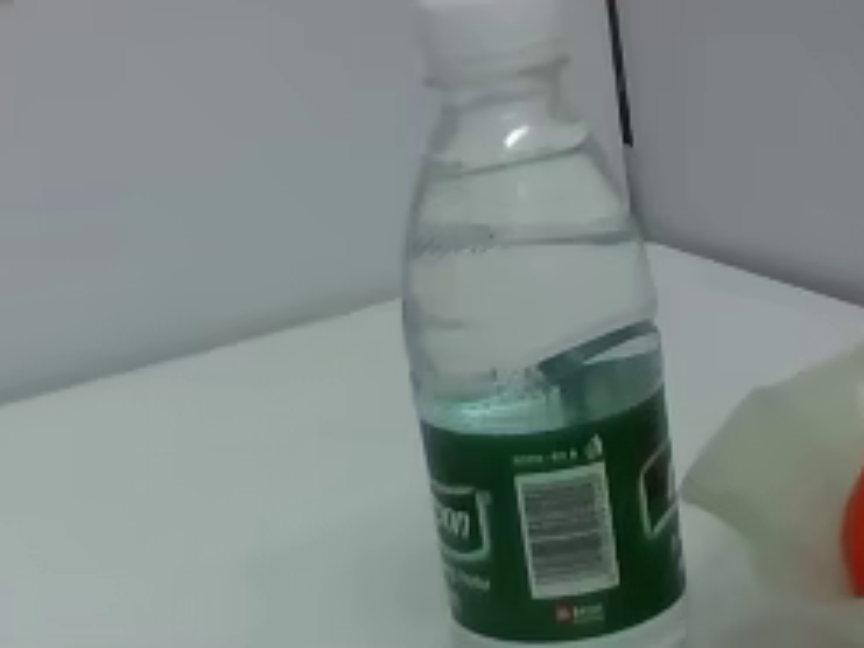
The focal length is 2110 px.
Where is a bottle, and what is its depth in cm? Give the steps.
Pixel: (543, 383)
Endpoints: (411, 375), (658, 345)
Span in pixels = √((658 - 411)² + (375 - 345)²) = 249 px
True span ≈ 5.8 cm
Distance = focal length · true span / span in pixels = 2110 · 5.8 / 249 = 49.1 cm
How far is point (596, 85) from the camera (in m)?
0.94
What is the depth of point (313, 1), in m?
0.88
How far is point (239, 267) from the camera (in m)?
0.91
